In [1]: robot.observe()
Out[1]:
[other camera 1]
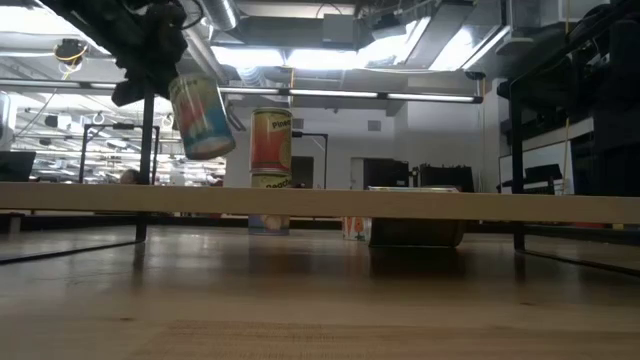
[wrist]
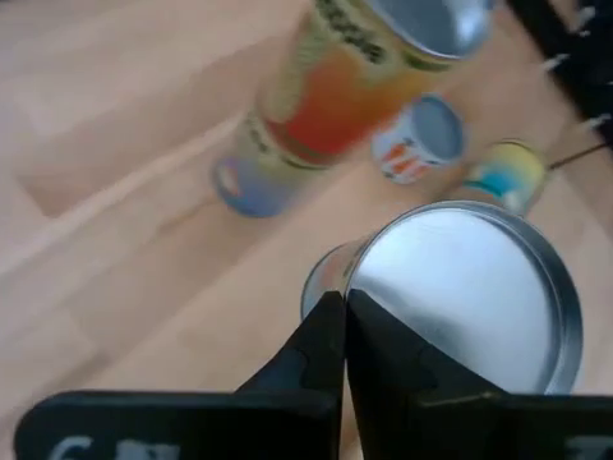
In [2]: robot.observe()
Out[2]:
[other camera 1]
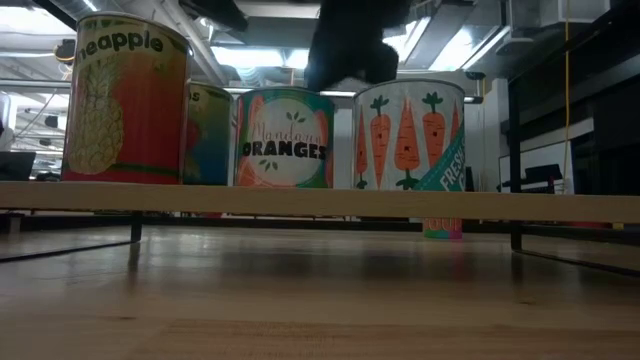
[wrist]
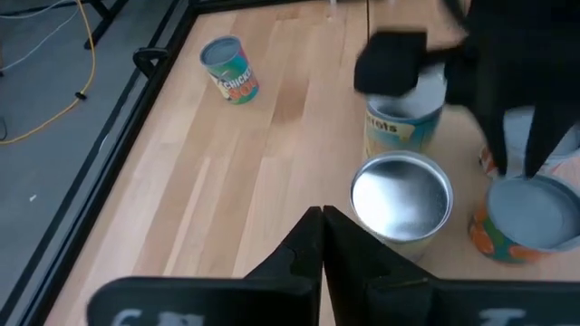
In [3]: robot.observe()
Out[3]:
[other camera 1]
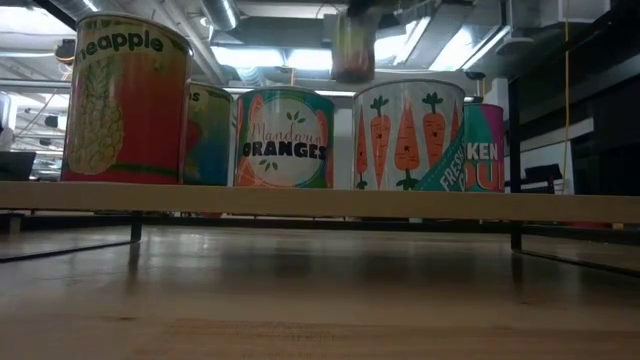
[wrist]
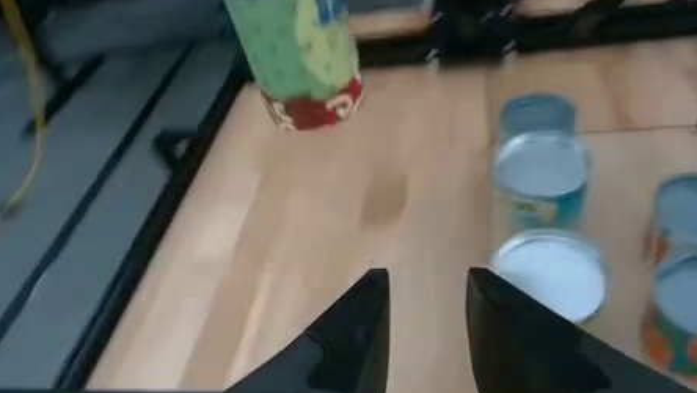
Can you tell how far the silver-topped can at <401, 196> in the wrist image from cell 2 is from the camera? around 20.4 centimetres
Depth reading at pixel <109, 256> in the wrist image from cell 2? around 40.3 centimetres
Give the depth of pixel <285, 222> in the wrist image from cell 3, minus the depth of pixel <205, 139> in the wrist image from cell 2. 12.1 centimetres
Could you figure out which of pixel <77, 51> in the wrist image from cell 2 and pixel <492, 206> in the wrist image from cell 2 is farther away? pixel <77, 51> in the wrist image from cell 2
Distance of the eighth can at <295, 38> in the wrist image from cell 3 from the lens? around 23.8 centimetres
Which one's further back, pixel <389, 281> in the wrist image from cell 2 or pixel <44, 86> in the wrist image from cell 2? pixel <44, 86> in the wrist image from cell 2
